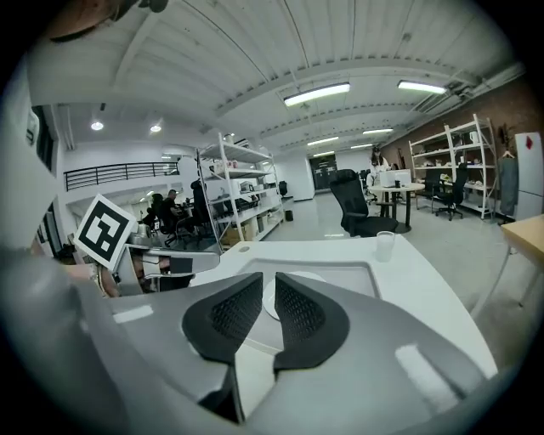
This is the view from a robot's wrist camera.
Please tell me the depth of the surface at [369, 125] as seen from the camera.
3.28 metres.
Depth of the surface at [267, 223] from the viewer?
2.63 metres.
How far does the surface at [274, 200] lie from the point of view of this shot?
3.02 metres.
Depth to the surface at [320, 161], please.
4.87 metres.
Give me the direct distance from the surface at [208, 201] to the surface at [369, 125].
5.44 metres.
The surface at [320, 161] and the surface at [274, 200]: distance?
3.24 metres.
How far apart are the surface at [374, 281] and the surface at [267, 223] in real space, point to point?
2.44 metres.
